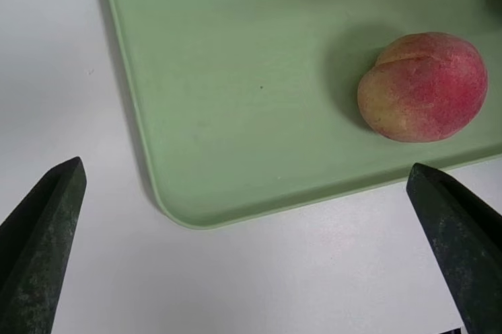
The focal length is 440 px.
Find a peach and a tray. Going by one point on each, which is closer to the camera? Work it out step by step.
Peach: pixel (423, 87), depth ≈ 25.1 cm
Tray: pixel (256, 31), depth ≈ 29.7 cm
Compare the depths: 25.1 < 29.7
Closer: peach
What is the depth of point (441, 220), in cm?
10.7
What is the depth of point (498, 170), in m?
0.35
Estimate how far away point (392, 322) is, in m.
0.35
